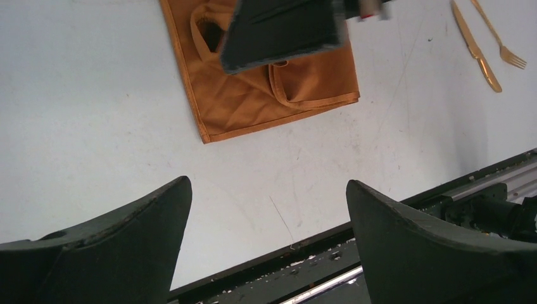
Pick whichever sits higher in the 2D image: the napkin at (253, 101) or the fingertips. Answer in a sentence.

In the 2D image, the napkin at (253, 101) appears higher than the fingertips.

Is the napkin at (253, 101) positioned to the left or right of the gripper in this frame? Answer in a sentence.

The side of the gripper that the napkin at (253, 101) is on is the left.

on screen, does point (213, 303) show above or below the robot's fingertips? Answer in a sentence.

In the shot, point (213, 303) is below the robot's fingertips.

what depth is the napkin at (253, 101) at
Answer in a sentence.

From where the picture was taken, the napkin at (253, 101) is about 32.3 cm away.

